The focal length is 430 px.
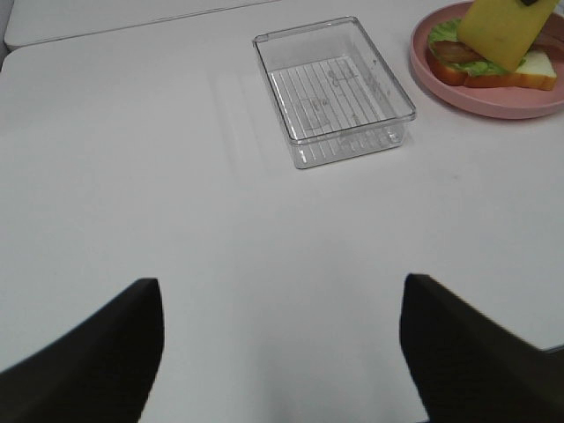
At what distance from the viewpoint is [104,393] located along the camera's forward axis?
84 mm

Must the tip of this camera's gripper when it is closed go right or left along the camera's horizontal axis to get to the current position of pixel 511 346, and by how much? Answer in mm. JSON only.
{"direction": "right", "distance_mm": 43}

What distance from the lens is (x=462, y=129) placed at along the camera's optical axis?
0.486 meters

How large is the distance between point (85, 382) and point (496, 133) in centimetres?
49.4

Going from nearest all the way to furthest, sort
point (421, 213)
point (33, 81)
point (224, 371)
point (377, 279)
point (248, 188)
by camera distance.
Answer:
1. point (224, 371)
2. point (377, 279)
3. point (421, 213)
4. point (248, 188)
5. point (33, 81)

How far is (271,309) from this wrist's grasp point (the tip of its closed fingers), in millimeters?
258

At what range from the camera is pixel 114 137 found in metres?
0.512

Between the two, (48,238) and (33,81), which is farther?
(33,81)

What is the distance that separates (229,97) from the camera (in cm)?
54.3

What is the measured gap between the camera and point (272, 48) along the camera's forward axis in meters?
0.548

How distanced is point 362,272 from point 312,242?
0.176 ft

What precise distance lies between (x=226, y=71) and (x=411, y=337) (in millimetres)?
513

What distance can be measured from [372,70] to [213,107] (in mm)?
196

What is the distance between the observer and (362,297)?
372mm

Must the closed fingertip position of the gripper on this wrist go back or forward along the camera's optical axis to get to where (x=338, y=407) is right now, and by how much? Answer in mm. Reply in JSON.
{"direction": "forward", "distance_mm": 200}

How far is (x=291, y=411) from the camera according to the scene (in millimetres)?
321

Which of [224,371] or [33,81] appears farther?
[33,81]

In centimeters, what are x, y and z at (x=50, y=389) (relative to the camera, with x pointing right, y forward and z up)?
(-3.6, 6.8, -3.1)

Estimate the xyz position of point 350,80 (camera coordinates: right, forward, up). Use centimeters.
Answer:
(8.8, 54.8, 14.1)

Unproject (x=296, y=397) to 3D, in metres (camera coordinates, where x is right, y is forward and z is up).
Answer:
(0.012, 0.327, -0.153)

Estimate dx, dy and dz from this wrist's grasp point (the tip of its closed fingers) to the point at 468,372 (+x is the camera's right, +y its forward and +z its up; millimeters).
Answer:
(36, -36, -3)

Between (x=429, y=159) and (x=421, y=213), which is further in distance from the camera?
(x=429, y=159)

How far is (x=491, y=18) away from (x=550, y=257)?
270 millimetres

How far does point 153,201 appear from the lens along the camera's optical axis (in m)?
0.451

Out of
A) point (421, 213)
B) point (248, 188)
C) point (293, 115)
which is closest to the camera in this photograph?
point (421, 213)

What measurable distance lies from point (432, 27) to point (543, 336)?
399 mm

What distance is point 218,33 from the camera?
631 mm
